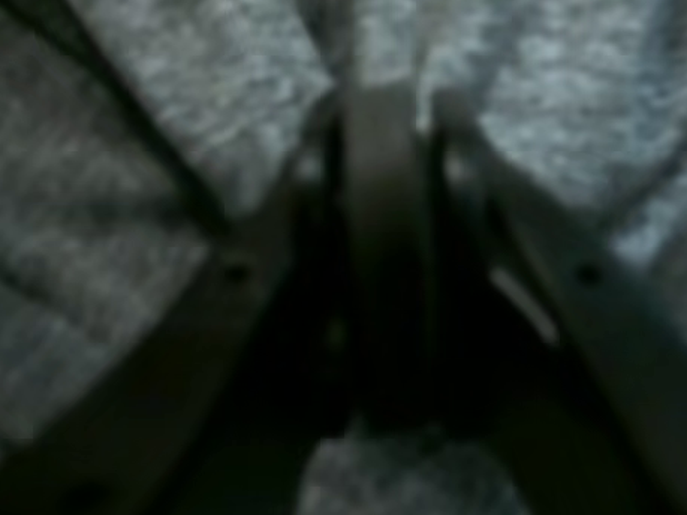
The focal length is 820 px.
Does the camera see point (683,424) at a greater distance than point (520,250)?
No
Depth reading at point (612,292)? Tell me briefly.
Point (612,292) is at a depth of 78 mm.
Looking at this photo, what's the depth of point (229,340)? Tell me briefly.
The depth of point (229,340) is 75 mm.
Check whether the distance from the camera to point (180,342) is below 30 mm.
No
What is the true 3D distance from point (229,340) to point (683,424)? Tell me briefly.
As the crow flies, point (229,340) to point (683,424) is 39 mm.
